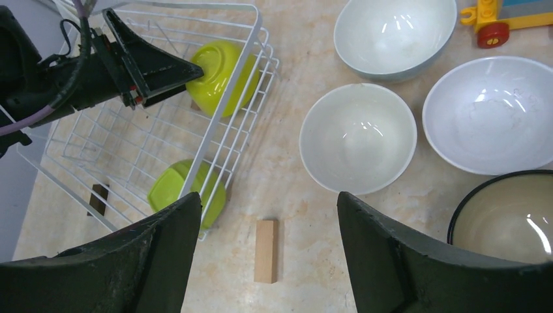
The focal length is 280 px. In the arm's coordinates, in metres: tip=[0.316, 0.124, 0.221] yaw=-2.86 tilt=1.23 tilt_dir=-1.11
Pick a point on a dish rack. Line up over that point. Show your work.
Dish rack: at (251, 39)
Spot straight below the gripper: (351, 226)
Error right in the image: about -0.067 m
Error up in the image: about 0.190 m
Image right, in the arm's axes = (cos(yaw), sin(yaw)) = (cos(-2.86), sin(-2.86)) = (-0.961, -0.278)
Image up, in the arm's axes = (-sin(yaw), cos(yaw)) = (0.278, -0.961)
Move = error right * image right + error up * image up = -0.067 * (-0.961, -0.278) + 0.190 * (0.278, -0.961) = (0.117, -0.164) m
New position = tip + move = (0.316, 0.124) + (0.117, -0.164) = (0.433, -0.040) m
Length of the move = sqrt(0.117^2 + (-0.164)^2) = 0.201 m
Already lined up (within 0.02 m)? 0.201 >= 0.02, so no
